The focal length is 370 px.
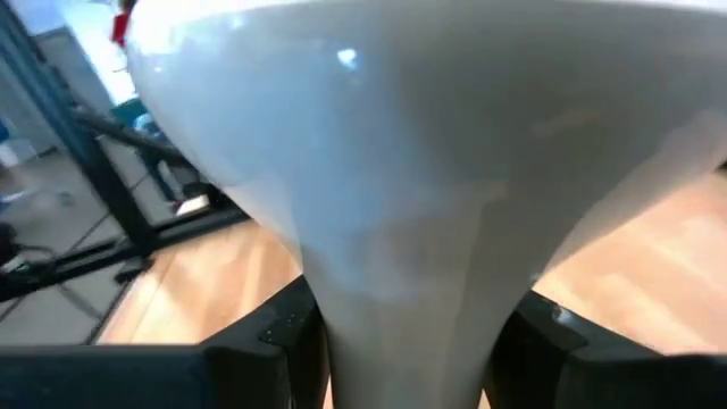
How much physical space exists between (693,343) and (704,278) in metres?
0.062

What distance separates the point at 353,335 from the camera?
0.068 meters

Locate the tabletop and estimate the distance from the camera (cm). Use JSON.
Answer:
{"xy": [636, 273], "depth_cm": 28.0}

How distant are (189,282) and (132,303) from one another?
73 mm

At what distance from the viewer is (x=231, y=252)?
478mm

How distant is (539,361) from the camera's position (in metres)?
0.064

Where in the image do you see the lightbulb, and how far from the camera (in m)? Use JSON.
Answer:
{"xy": [397, 170], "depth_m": 0.045}

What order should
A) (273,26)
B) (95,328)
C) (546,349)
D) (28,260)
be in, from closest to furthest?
(273,26) < (546,349) < (95,328) < (28,260)

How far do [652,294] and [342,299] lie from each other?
0.971 ft

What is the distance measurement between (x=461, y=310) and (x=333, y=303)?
0.023 meters

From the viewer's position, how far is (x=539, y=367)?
64 mm

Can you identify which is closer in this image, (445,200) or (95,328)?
(445,200)

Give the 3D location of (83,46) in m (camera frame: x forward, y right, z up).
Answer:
(2.794, -2.160, 1.215)

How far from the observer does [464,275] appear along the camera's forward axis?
0.182 feet

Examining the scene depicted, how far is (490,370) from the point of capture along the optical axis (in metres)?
0.082

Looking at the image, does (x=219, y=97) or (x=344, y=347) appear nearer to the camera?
(x=219, y=97)

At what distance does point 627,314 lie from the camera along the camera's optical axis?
0.838ft

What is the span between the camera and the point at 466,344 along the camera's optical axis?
0.065m

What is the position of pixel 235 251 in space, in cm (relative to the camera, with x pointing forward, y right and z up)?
(47.5, -16.6, -6.3)
